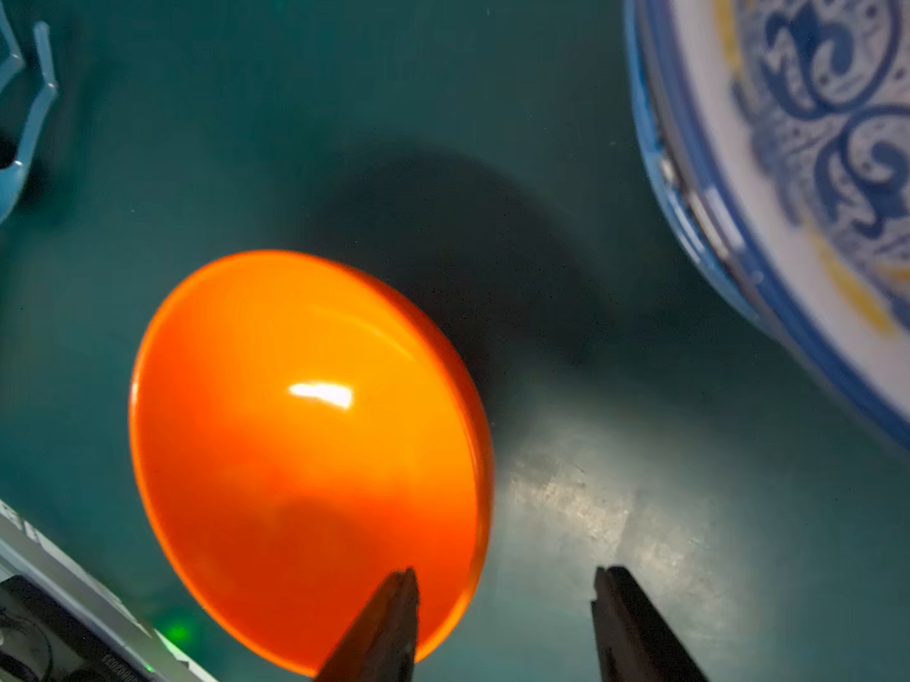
> The glossy orange bowl near x=296, y=447 within 4 centimetres of the fingers' ends? Return JSON.
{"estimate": false}
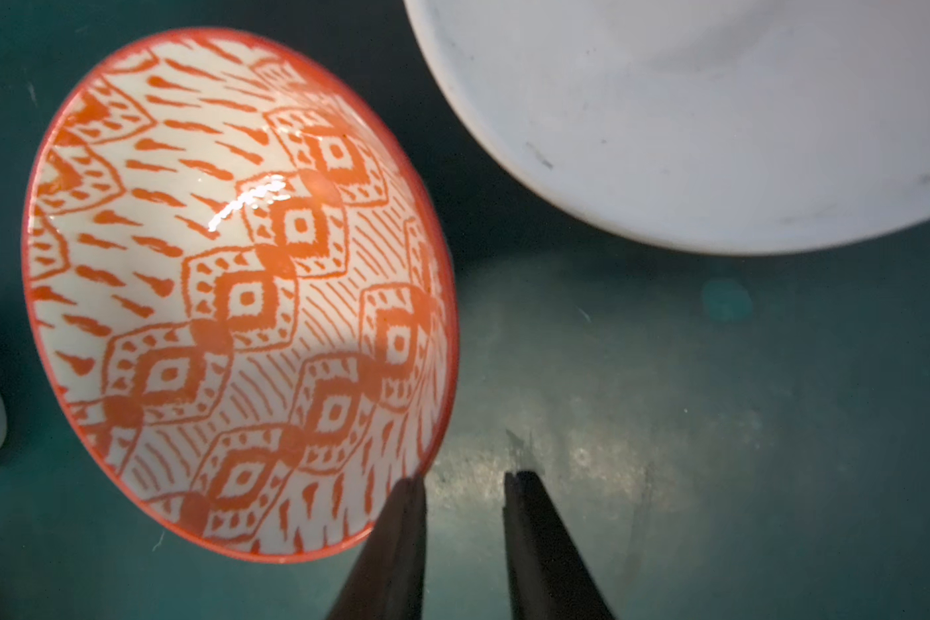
> The cream-white bowl near x=748, y=49 within 16 centimetres of the fingers' ends? Return JSON.
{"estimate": true}
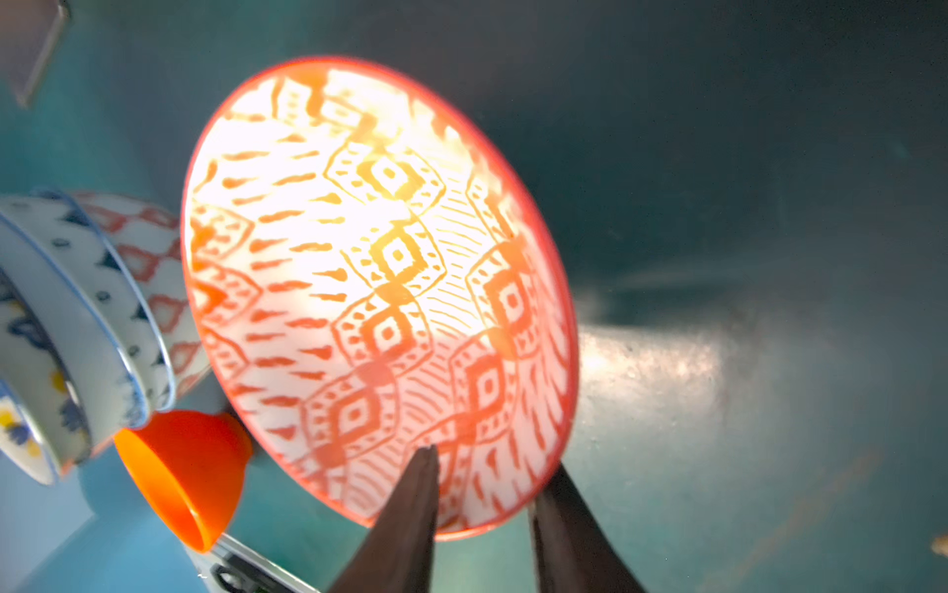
> The steeply tipped orange-white lattice bowl near x=380, y=267 within 10 centimetres of the fingers' ends? Return JSON.
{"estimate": true}
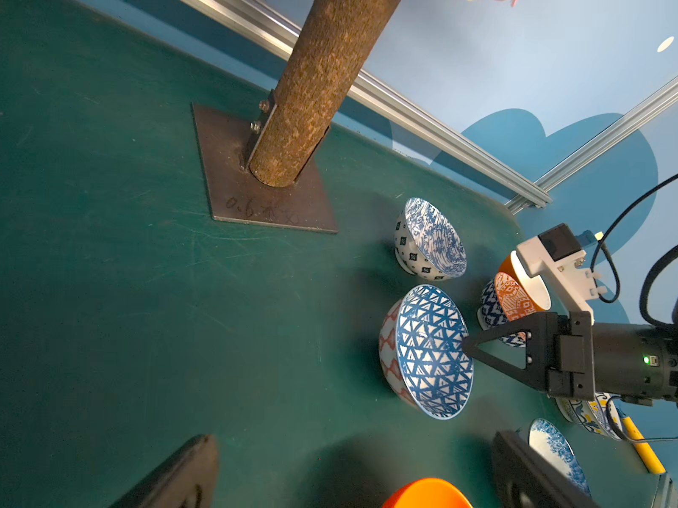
> The blue floral bowl near x=433, y=239 within 60 centimetres of the fingers' ends? Return JSON.
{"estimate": true}
